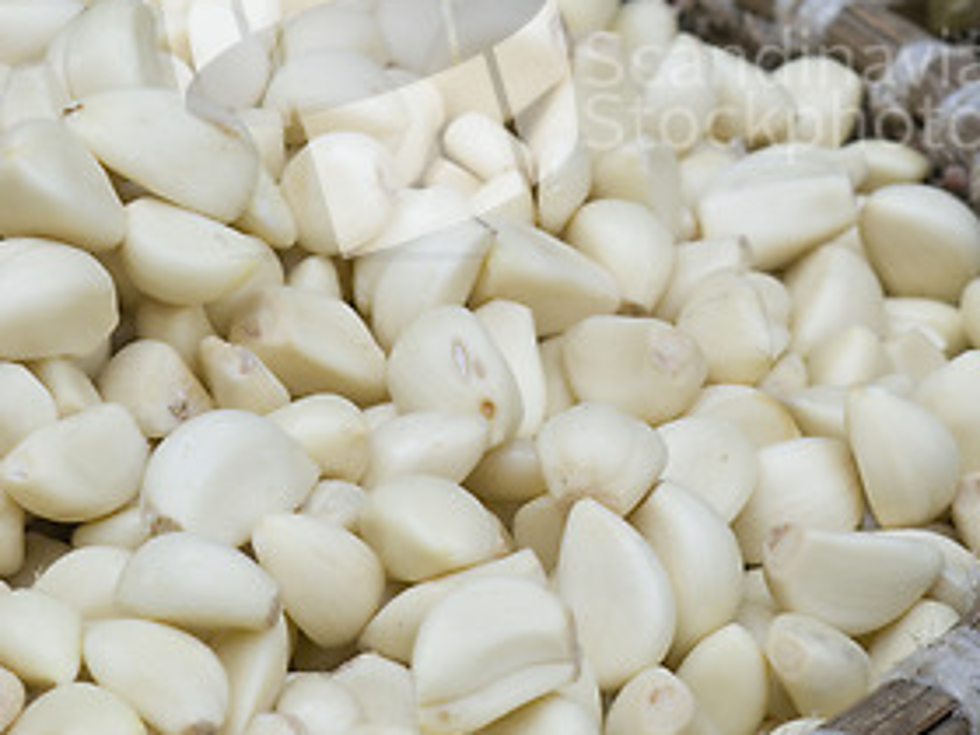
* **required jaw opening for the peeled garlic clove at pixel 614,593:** 0.014 m.
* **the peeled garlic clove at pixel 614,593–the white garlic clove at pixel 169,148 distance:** 0.093 m.
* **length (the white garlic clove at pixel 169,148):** 0.029 m.
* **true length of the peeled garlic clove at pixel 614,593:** 0.025 m.
